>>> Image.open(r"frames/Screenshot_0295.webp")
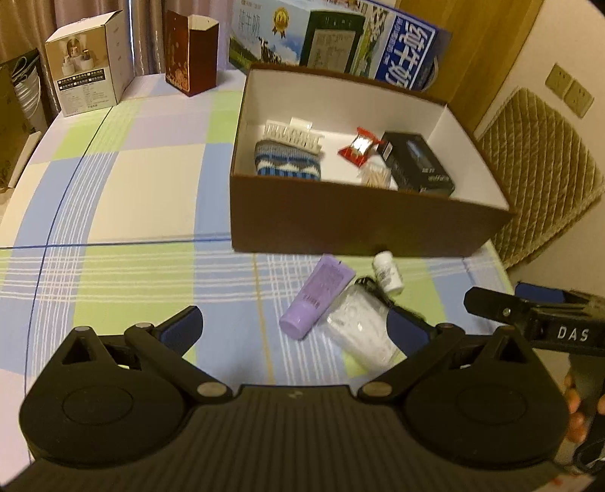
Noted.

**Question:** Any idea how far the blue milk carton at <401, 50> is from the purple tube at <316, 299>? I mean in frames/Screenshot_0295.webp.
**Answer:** 50 cm

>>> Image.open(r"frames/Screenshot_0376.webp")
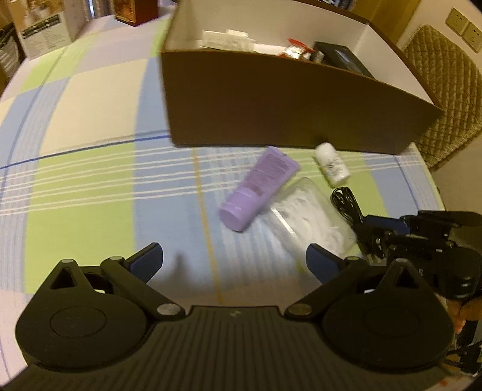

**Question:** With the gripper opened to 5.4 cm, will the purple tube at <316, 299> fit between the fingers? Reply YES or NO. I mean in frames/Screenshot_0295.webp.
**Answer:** YES

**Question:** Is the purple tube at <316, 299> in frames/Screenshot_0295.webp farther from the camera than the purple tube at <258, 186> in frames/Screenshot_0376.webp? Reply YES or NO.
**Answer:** YES

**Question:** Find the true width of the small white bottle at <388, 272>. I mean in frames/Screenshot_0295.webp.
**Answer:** 3 cm

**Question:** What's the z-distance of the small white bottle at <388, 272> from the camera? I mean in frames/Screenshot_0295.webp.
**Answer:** 31 cm

